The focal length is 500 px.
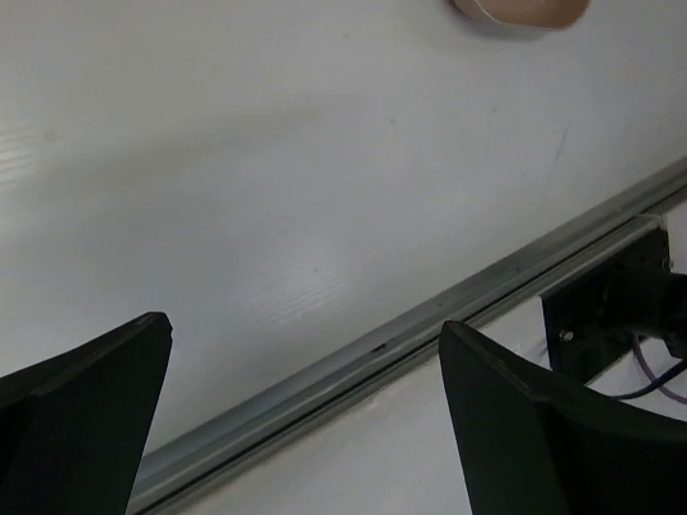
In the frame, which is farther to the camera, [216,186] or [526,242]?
[526,242]

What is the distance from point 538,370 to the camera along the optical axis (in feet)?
0.334

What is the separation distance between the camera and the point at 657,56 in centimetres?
50.1

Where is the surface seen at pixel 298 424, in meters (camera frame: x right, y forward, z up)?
(-0.031, 0.341, -0.115)

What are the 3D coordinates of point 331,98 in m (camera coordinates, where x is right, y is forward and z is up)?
(-0.008, 0.319, 0.101)

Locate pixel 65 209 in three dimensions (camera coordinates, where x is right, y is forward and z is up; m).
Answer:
(-0.141, 0.247, 0.025)

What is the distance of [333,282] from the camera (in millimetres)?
338

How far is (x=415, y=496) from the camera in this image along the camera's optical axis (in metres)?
0.395

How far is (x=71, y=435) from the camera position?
3.61 inches

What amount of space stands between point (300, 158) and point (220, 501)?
222mm

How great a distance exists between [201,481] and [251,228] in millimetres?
164

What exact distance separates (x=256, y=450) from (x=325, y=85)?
0.792ft

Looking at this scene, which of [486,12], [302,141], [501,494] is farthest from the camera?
[486,12]

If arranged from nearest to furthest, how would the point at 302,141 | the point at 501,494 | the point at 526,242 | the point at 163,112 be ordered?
the point at 501,494 < the point at 163,112 < the point at 302,141 < the point at 526,242

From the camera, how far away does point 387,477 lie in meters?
0.377

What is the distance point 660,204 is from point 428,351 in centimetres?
34.4

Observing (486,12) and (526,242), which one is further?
(526,242)

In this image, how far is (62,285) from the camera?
0.821ft

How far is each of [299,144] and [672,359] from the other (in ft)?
1.714

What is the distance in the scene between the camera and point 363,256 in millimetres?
348

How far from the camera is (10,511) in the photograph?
7.3 centimetres

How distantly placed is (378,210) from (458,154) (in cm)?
8.3

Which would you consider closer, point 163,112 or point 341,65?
point 163,112
